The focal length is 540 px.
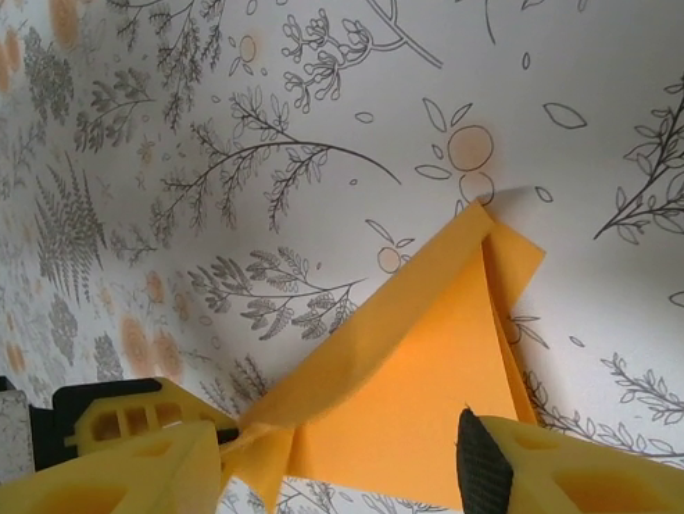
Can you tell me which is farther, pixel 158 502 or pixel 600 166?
pixel 600 166

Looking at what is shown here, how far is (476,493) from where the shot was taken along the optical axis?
0.086 meters

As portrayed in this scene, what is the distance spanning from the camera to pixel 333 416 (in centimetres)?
19.1

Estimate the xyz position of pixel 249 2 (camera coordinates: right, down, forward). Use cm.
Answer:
(-3.1, -8.6, 17.8)

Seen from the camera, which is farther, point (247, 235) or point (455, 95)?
point (247, 235)

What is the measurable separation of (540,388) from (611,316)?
2.7 cm

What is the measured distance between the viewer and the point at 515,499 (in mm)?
70

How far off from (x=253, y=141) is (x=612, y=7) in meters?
0.124

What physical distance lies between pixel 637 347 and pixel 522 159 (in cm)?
4.7

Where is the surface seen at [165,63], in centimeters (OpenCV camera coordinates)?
(-7.5, -8.2, 22.5)

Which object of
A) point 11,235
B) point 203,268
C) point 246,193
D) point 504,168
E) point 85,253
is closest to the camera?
point 504,168

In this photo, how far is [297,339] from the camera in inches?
7.94

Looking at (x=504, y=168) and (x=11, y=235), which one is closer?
(x=504, y=168)

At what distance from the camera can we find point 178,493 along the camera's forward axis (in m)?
0.071

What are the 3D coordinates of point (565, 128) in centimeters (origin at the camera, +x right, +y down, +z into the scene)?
(4.8, -2.8, 11.5)

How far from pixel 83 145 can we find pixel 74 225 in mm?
66

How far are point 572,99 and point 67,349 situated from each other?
423 mm

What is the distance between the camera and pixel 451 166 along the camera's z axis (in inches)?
5.42

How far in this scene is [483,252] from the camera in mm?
135

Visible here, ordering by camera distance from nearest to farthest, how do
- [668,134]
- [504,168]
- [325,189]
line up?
1. [668,134]
2. [504,168]
3. [325,189]

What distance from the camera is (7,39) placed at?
370 mm

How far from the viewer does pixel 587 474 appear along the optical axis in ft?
0.238

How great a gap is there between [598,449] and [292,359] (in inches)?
5.59
